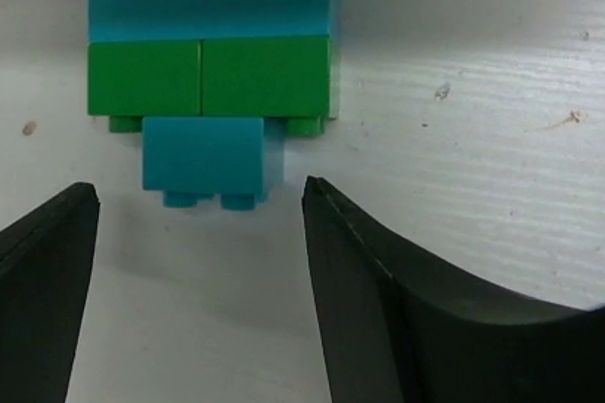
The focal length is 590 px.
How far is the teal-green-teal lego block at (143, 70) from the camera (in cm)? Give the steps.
Physical size ≈ 1.9 cm
Opposite edges: (142, 43), (145, 115)
Size in the image = sqrt((145 - 142)^2 + (115 - 43)^2) = 72 px
Depth = focal length * physical size / size in the image = 590 * 1.9 / 72 = 15.6 cm
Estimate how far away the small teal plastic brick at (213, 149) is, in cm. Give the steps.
Physical size ≈ 1.9 cm
Opposite edges: (213, 118), (213, 195)
Size in the image = 195 - 118 = 77 px
Depth = focal length * physical size / size in the image = 590 * 1.9 / 77 = 14.6 cm
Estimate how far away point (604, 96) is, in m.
0.15
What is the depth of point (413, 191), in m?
0.16
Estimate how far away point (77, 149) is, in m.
0.19
